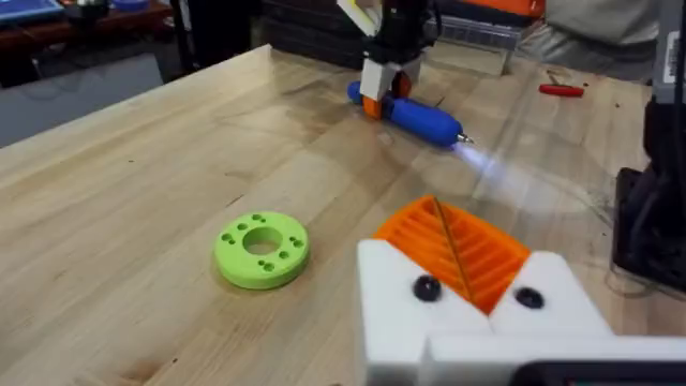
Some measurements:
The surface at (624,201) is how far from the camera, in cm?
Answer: 45.8 cm or so.
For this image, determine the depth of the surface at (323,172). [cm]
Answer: 50.0 cm.
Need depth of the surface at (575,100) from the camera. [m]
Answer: Maybe 0.716 m.
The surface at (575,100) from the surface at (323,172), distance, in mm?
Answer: The distance is about 522 mm.
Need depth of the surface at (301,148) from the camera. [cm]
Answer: I'd say 54.1 cm.
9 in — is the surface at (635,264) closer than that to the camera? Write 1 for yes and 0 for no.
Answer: 0
